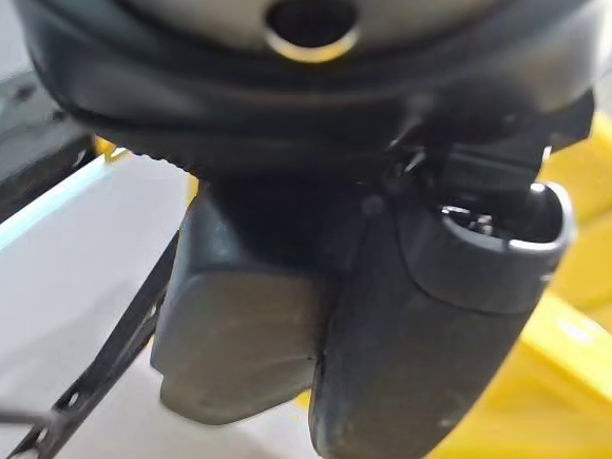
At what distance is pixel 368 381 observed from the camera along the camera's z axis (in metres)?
0.07

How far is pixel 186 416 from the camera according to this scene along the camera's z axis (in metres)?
0.11

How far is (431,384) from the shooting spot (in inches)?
2.72

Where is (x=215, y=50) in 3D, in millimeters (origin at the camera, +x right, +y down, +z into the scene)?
(-13, -25, 47)

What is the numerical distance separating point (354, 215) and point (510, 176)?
0.096 ft

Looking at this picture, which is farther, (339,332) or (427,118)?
(339,332)

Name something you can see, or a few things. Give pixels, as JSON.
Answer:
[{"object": "dark block", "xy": [238, 335]}]

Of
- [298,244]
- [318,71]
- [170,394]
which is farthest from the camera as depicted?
[170,394]

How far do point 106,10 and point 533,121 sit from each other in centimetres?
6.5

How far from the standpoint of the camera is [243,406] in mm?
107

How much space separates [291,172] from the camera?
63mm

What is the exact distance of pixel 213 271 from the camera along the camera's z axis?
7.1 cm

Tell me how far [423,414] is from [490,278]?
41 millimetres

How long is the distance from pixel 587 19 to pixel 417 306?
4.9 centimetres

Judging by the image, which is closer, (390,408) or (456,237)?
(456,237)

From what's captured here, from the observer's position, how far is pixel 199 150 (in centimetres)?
6.1

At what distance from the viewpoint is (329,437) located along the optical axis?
86mm

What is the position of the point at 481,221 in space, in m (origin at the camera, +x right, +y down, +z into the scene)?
(0.031, -0.001, 0.057)
